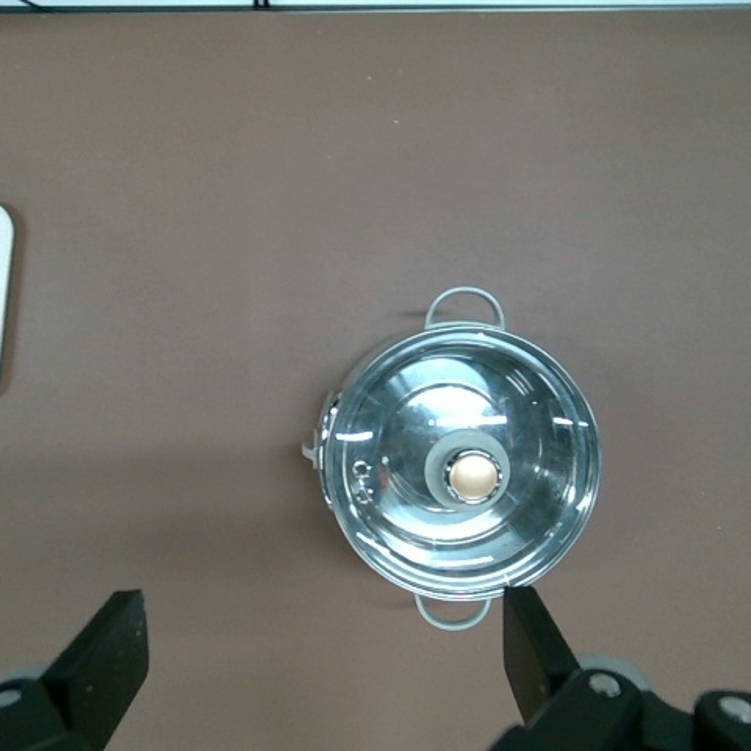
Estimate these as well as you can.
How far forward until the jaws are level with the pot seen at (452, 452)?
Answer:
The forward distance from the fingertips along the gripper's axis to the pot seen at (452, 452) is 32 centimeters.
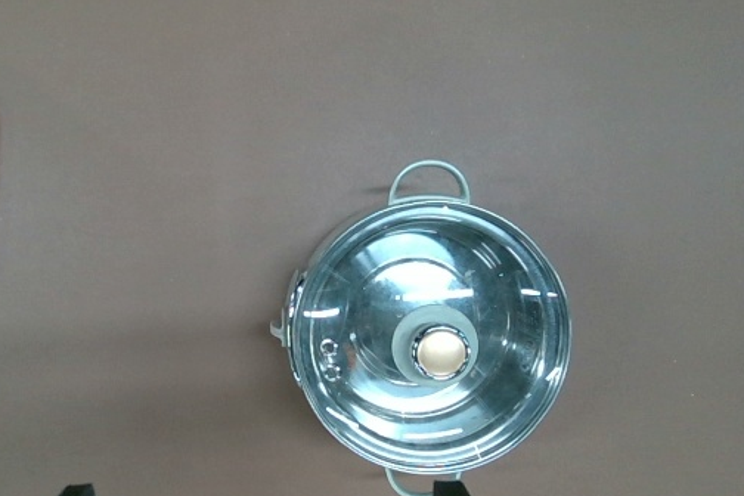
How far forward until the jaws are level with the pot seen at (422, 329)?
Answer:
The forward distance from the fingertips along the gripper's axis to the pot seen at (422, 329) is 29 centimeters.
